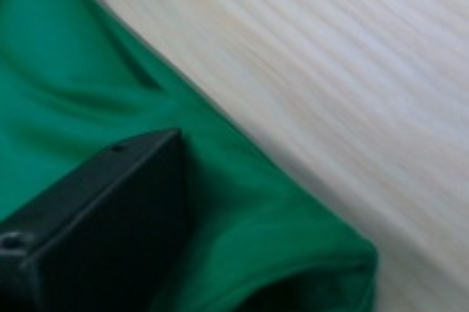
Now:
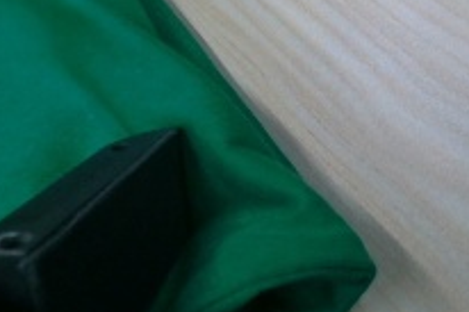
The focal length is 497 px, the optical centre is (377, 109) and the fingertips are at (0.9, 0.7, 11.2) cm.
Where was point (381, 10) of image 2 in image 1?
[392, 15]
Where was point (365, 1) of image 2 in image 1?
[376, 7]
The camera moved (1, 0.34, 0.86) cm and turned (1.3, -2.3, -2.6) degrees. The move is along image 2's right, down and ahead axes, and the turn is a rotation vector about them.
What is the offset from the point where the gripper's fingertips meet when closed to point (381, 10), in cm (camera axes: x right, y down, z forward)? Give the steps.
In image 1: (392, 15)
Lens distortion: small
Without the rotation = (392, 15) rotated by (-1.3, 2.3, 2.6) degrees = (416, 28)
Parallax in x = 416 - 381 = 35 px
Pixels from centre = 416 - 377 = 39 px
Depth = (focal length * move right - pixels from centre * move ahead) / parallax = (497 * 1 - 39 * 0.86) / 35 = (497 - 33.54) / 35 = 463.46 / 35 = 13.2 cm
Right of the camera = (x - centre x) * depth / focal length = (381 - 377) * 13.2 / 497 = 0.1 cm
Down from the camera = (y - centre y) * depth / focal length = (10 - 109) * 13.2 / 497 = -2.6 cm
Offset = (right, down, depth) - fingertips = (0.1, -2.6, 13.2) - (0.9, 0.7, 11.2) = (-0.8, -3.3, 2.0) cm
Would closing now pinch that exact spot? no
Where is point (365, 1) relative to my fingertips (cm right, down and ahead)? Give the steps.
In image 1: (376, 7)
Lens distortion: small
Without the rotation = (376, 7) rotated by (-1.3, 2.3, 2.6) degrees = (400, 19)
Parallax in x = 400 - 365 = 35 px
Pixels from centre = 400 - 377 = 23 px
Depth = (focal length * move right - pixels from centre * move ahead) / parallax = (497 * 1 - 23 * 0.86) / 35 = (497 - 19.78) / 35 = 477.22 / 35 = 13.6 cm
Right of the camera = (x - centre x) * depth / focal length = (365 - 377) * 13.6 / 497 = -0.3 cm
Down from the camera = (y - centre y) * depth / focal length = (1 - 109) * 13.6 / 497 = -3.0 cm
Offset = (right, down, depth) - fingertips = (-0.3, -3.0, 13.6) - (0.9, 0.7, 11.2) = (-1.2, -3.7, 2.4) cm
Would closing now pinch that exact spot? no
